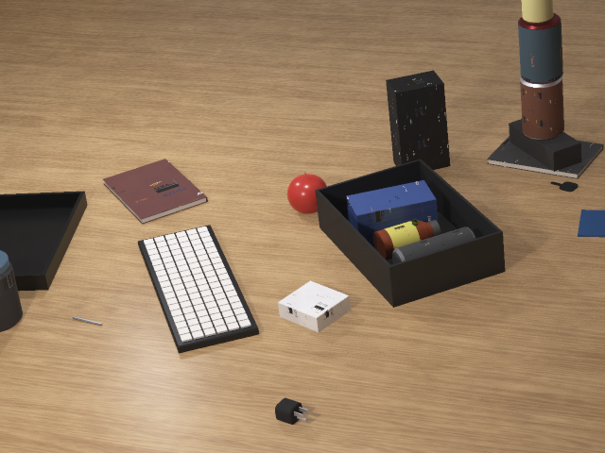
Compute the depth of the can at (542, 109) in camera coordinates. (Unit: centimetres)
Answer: 302 centimeters
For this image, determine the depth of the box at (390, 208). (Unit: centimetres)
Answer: 286 centimeters
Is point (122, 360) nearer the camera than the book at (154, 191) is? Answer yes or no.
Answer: Yes
